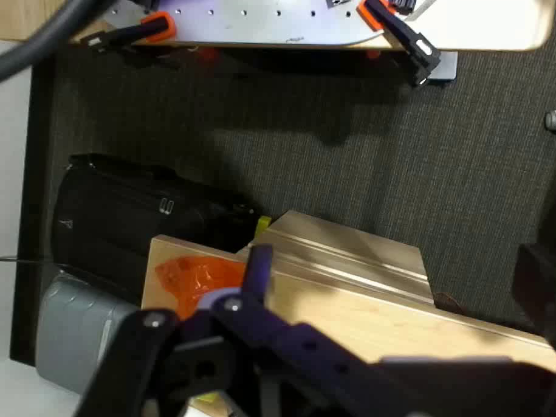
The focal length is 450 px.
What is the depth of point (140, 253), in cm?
123.5
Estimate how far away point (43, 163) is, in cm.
152.9
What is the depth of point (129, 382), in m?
0.088
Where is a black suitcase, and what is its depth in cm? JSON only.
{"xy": [126, 201], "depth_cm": 122.9}
